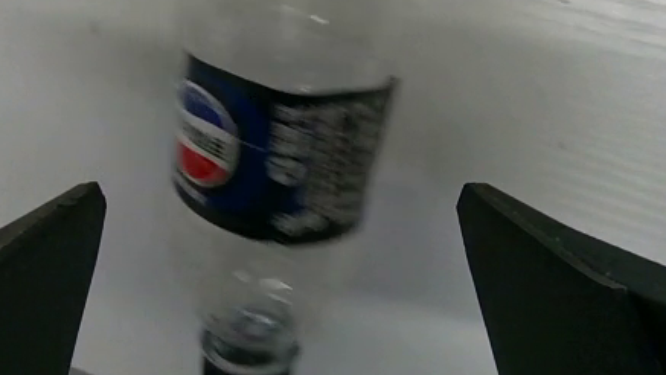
### Where does the black label sit laterally compared with the fingertips in cm? Use a full sentence.
The arm's lateral step to align the jaws with the black label is 0.2 centimeters to the left.

### What distance separates the black label from the camera in cm? Use a full sentence.
The range from the camera to the black label is 14.4 centimeters.

